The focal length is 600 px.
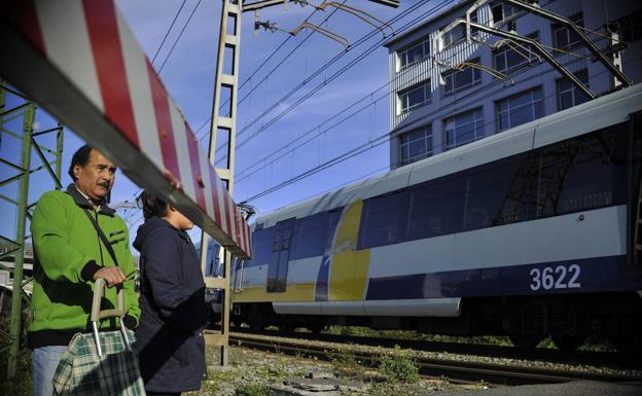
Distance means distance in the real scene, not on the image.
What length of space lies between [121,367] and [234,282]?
56.9 feet

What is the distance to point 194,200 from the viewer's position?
66.9 inches

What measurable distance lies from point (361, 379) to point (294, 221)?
354 inches

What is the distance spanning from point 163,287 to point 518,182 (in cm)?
771

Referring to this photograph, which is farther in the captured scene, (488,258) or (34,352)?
(488,258)

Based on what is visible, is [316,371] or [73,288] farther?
[316,371]

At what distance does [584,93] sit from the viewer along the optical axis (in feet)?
43.0

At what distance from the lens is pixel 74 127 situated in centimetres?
112

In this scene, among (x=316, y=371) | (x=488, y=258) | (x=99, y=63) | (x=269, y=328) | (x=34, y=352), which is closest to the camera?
(x=99, y=63)

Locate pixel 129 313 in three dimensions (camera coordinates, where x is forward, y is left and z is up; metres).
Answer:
(2.51, 0.80, -0.48)

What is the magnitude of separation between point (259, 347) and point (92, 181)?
11.1 meters

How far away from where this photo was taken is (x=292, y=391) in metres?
5.75

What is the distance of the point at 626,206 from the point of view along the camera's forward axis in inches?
302

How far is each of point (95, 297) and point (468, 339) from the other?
1506 centimetres

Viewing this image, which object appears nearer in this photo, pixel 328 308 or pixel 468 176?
pixel 468 176

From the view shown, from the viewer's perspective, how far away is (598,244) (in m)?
7.92

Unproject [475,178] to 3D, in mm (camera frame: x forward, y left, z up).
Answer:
(10164, -2611, 330)

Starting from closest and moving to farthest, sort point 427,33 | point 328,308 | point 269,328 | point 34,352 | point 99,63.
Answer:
point 99,63, point 34,352, point 328,308, point 269,328, point 427,33

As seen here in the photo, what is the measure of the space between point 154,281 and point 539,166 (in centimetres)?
759

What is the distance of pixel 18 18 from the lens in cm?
89

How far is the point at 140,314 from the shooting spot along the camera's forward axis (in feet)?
8.75

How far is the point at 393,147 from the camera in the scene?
4053cm

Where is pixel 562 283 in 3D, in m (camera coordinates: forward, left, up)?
(8.36, -3.35, -1.18)
